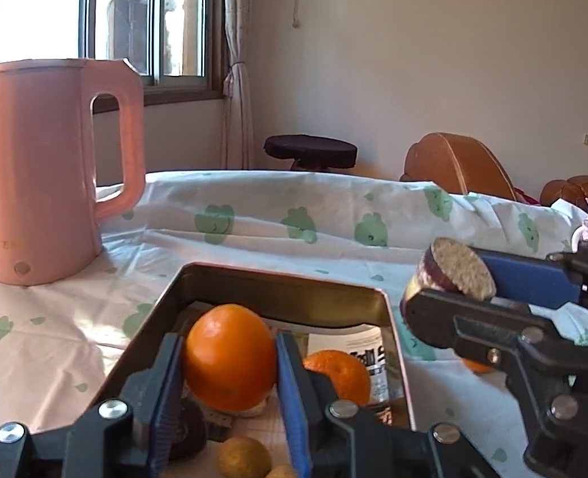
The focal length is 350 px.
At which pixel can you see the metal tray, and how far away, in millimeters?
[284,278], 243 millimeters

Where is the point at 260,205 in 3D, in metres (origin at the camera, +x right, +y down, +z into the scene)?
(-0.040, -0.040, 0.409)

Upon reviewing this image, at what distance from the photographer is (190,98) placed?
5.947ft

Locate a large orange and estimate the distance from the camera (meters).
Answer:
(230, 357), 0.101 meters

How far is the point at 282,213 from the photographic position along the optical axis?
1.346 ft

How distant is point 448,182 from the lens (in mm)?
1417

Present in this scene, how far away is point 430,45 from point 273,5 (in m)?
1.172

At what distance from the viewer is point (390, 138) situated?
2.403 m

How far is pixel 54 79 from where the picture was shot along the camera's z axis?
0.221 m

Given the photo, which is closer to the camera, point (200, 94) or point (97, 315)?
point (97, 315)

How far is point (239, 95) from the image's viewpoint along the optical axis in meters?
2.173

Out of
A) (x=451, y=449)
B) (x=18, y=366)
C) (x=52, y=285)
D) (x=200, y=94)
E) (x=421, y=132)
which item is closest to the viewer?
(x=451, y=449)

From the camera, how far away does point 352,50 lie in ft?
7.279

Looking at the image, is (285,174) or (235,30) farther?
(235,30)

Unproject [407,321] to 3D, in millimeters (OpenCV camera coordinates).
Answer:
(42, 29, 117)

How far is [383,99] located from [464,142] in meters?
1.041

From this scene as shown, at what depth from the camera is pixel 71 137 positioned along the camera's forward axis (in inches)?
10.18

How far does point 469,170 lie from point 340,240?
3.889 ft

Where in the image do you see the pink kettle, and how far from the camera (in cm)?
(52, 170), 25.1 cm

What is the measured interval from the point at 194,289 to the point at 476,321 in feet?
0.670
